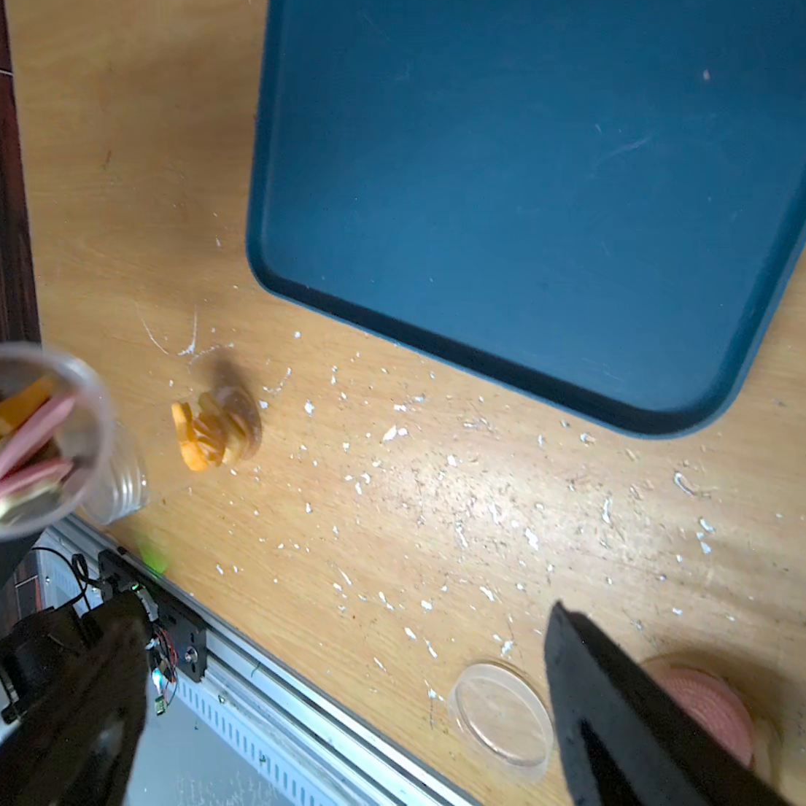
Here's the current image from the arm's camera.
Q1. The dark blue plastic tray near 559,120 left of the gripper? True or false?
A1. false

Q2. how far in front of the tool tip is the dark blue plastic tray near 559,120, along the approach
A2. Roughly 7.9 inches.

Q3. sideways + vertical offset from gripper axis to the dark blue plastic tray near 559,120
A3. 4.1 inches to the right, 3.2 inches up.

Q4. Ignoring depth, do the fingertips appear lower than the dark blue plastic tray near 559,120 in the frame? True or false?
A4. True.

